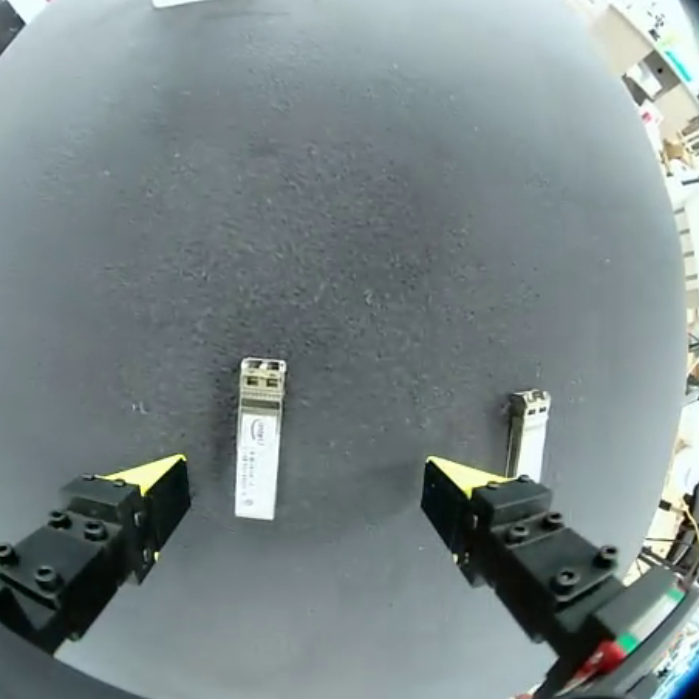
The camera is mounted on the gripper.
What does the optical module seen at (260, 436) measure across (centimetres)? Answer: about 1.4cm
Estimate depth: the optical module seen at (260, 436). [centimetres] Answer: about 9.9cm
